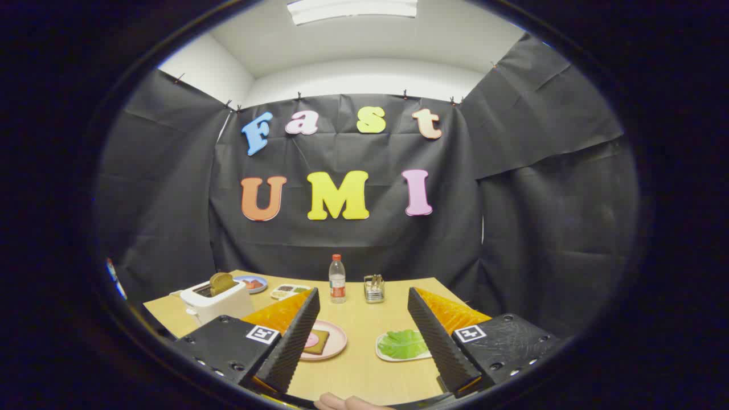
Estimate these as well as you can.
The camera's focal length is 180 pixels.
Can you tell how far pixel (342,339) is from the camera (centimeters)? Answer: 36.2
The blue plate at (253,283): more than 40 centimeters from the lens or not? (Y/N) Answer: Y.
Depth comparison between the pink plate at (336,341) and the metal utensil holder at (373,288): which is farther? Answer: metal utensil holder
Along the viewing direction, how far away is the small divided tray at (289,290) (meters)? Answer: 0.692
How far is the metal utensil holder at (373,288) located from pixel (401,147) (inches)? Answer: 36.8
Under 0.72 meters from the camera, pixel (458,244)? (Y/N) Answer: N.
